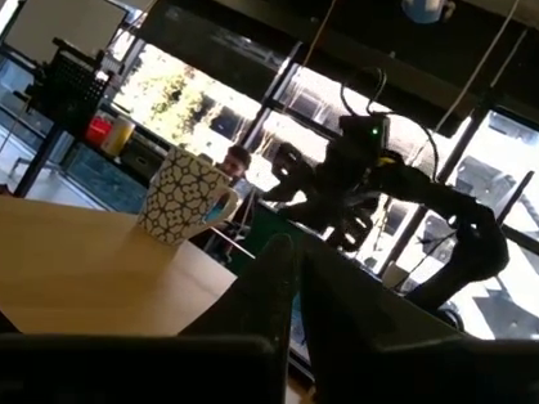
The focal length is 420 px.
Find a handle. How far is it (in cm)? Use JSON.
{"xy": [221, 191], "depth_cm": 49.6}
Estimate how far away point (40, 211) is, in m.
0.365
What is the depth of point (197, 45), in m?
3.537
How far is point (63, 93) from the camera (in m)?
2.189
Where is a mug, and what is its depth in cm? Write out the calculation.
Position in the image: (188, 184)
Edge pixels: (151, 180), (217, 223)
Apparent span = sqrt((217 - 151)**2 + (223 - 180)**2) = 79 px
Real span ~ 9.4 cm
Distance from the camera = focal length * real span / apparent span = 420 * 9.4 / 79 = 50.0 cm
